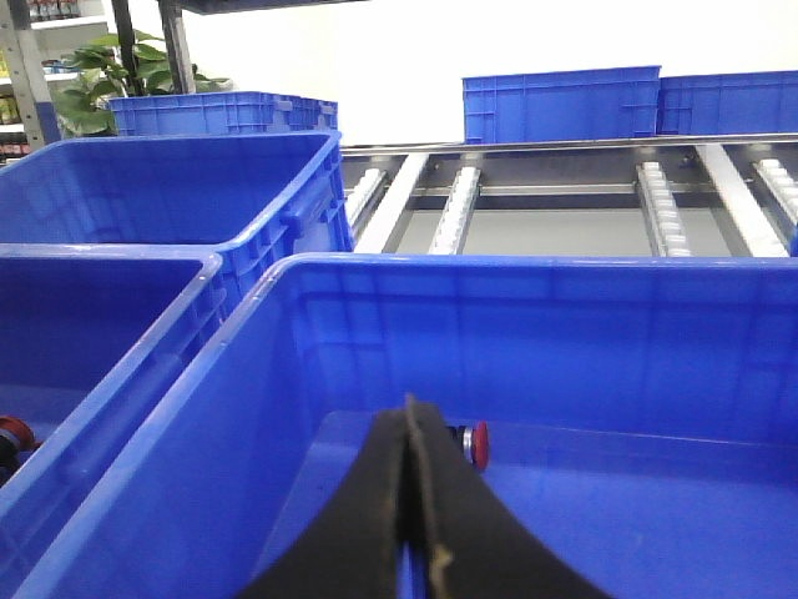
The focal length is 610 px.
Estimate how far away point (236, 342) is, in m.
0.41
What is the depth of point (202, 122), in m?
1.62
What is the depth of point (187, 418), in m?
0.35
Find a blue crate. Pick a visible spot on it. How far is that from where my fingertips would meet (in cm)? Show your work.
Where the fingertips would meet: at (410, 453), depth ≈ 11.7 cm
Blue crate: at (605, 102), depth ≈ 136.7 cm
Ahead = object depth - fingertip depth = 136.7 - 11.7 = 125.0 cm
Right of the fingertips ≈ 46.2 cm
Down from the fingertips ≈ -43.5 cm
Straight-line distance = sqrt(ahead^2 + right^2 + down^2) = sqrt(125.0^2 + 46.2^2 + (-43.5)^2) = 140.2 cm
